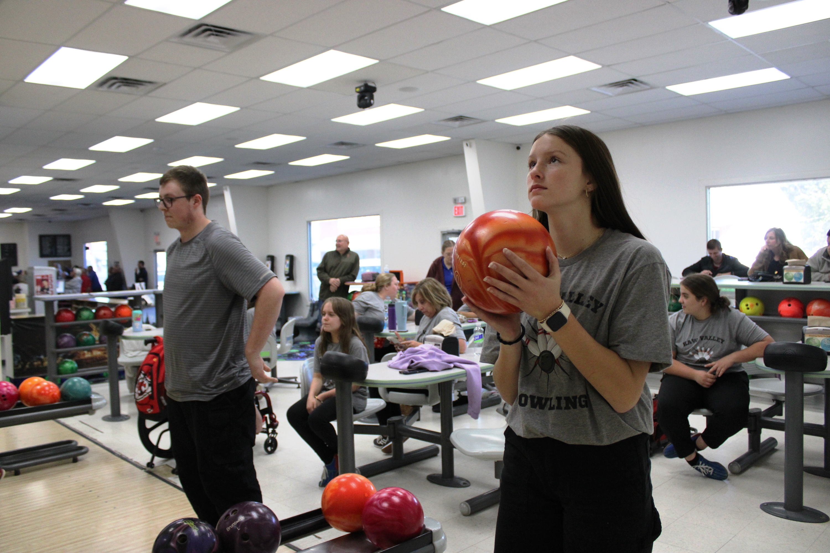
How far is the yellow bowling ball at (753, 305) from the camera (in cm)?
599.2
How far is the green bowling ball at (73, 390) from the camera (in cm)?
385.7
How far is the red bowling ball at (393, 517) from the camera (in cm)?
141.0
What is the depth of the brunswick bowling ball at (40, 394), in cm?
368.9
